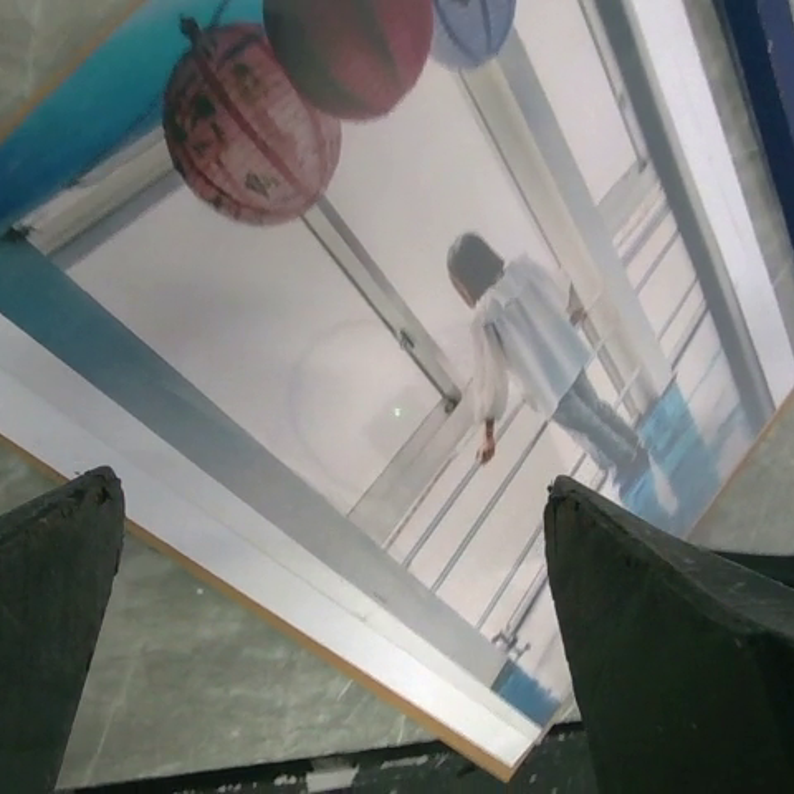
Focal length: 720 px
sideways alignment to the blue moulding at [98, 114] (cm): left 6.6
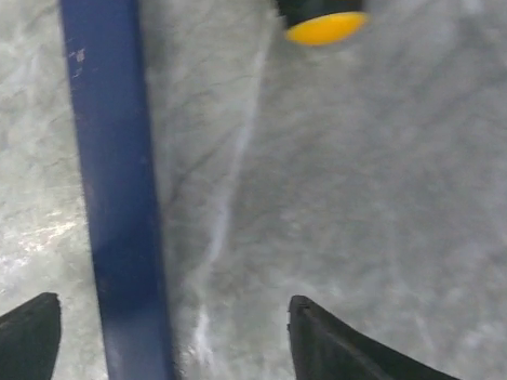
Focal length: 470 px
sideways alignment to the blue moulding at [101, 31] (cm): left 2.3
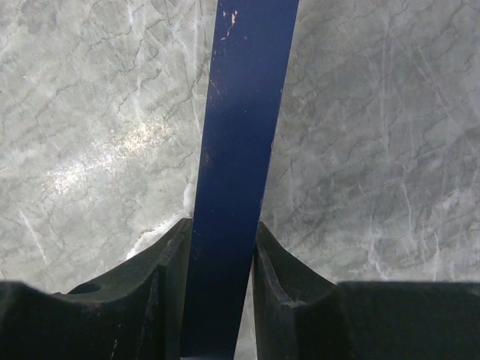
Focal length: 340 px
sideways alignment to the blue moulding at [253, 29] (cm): right 1.1
